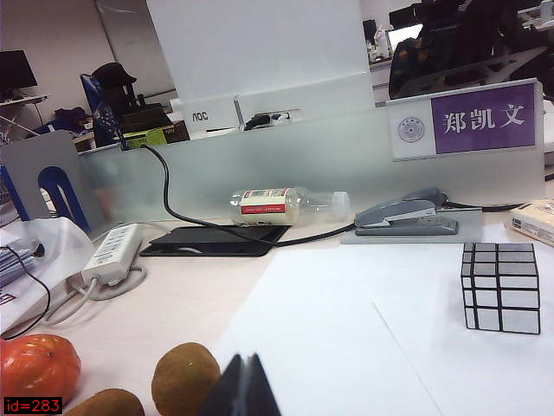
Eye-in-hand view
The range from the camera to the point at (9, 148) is 75.3 cm.
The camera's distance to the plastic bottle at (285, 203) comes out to 64.2 cm.
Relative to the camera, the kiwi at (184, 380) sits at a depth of 32.4 cm.
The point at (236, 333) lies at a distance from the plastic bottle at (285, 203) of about 25.7 cm.
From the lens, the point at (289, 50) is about 75.1 cm away.
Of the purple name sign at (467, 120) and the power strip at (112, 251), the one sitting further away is the power strip.
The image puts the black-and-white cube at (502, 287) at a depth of 32.9 cm.
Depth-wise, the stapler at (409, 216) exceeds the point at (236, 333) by 9.5 cm.
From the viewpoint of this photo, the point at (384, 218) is 55.0 cm away.
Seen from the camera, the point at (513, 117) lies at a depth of 50.6 cm.
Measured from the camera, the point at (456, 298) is 40.1 cm away.
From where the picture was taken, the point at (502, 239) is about 48.1 cm away.
